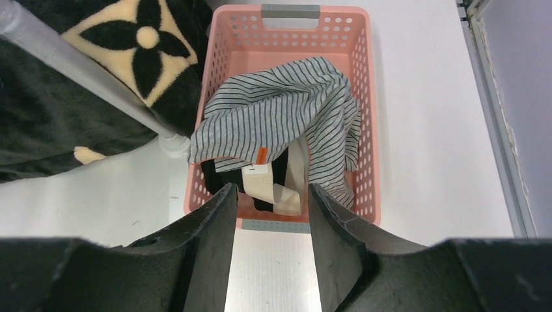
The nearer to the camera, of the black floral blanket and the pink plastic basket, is the black floral blanket.
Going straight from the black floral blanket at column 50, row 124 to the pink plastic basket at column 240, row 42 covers 27.5 cm.
